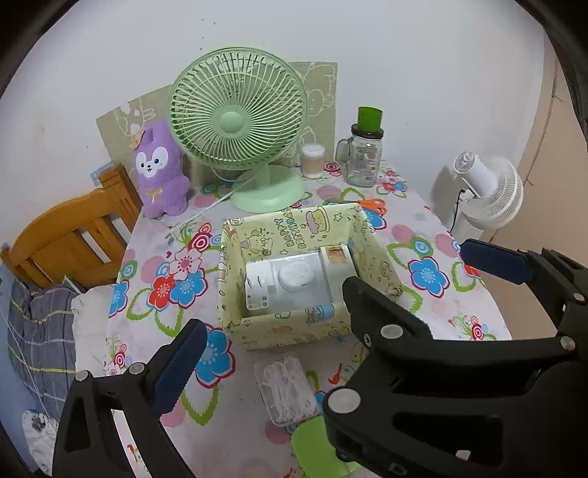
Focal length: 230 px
how far away is the surface at (438,98) from the camera in this shot
(Unit: centimeters) Answer in a sentence. In this image, the depth of the surface at (438,98) is roughly 45.7 cm.
distance camera the surface at (153,287)
(Unit: centimeters) Answer in a sentence. Measured from the camera, the surface at (153,287) is 35.1 cm away.
distance from camera to the surface at (426,153) (centimeters)? Answer in a sentence. The z-distance from the camera to the surface at (426,153) is 61.9 cm.
The surface at (421,243) — depth (centimeters)? Answer in a sentence. The range from the camera to the surface at (421,243) is 38.9 cm.
What's the distance to the surface at (420,236) from the camera position (centimeters)? Answer in a sentence. The surface at (420,236) lies at roughly 40.0 cm from the camera.
Compare the depth of the surface at (320,188) and the surface at (136,345). Which is farther? Answer in a sentence. Ranking the surface at (320,188) and the surface at (136,345) by depth, the farther comes out as the surface at (320,188).
